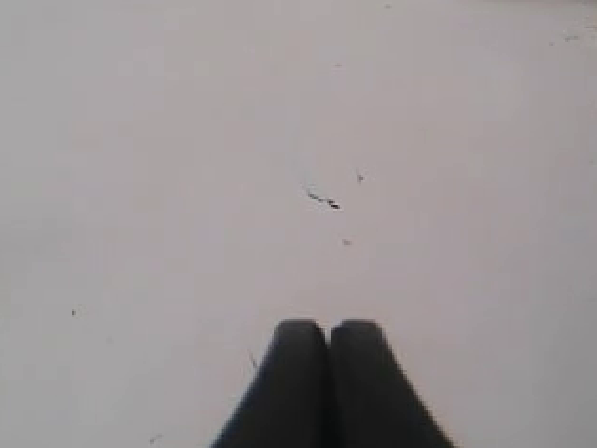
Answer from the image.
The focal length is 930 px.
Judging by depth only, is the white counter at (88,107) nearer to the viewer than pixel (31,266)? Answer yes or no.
no
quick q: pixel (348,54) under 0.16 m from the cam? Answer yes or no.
no
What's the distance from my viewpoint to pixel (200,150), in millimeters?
354 mm
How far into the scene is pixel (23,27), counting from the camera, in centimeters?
43.4 cm
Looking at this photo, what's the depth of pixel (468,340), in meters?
0.279 m
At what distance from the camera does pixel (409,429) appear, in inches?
3.6 in
